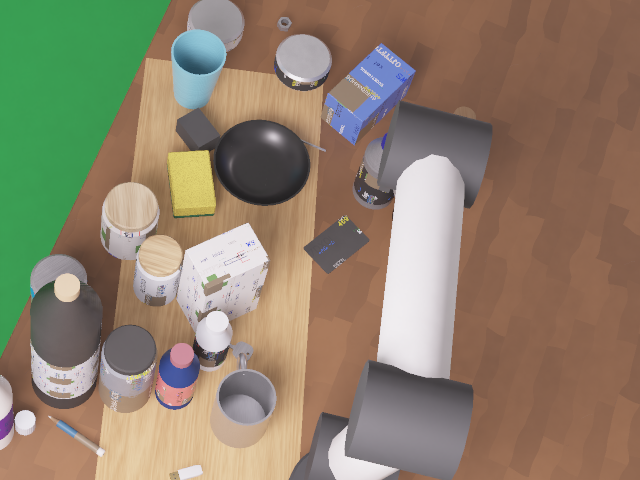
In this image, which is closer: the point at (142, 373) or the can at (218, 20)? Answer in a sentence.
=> In this photo, of the point at (142, 373) and the can at (218, 20), the one closer to the camera is the point at (142, 373).
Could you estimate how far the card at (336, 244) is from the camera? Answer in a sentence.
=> Measured from the camera, the card at (336, 244) is 2.33 m away.
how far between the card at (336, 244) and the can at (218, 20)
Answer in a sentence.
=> Measured in 3D, the distance from the card at (336, 244) to the can at (218, 20) is 0.39 m.
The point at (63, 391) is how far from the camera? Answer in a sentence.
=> Along the camera's viewing axis, the point at (63, 391) is 2.10 m out.
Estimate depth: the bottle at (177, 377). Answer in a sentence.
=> From where the picture was taken, the bottle at (177, 377) is about 2.09 m away.
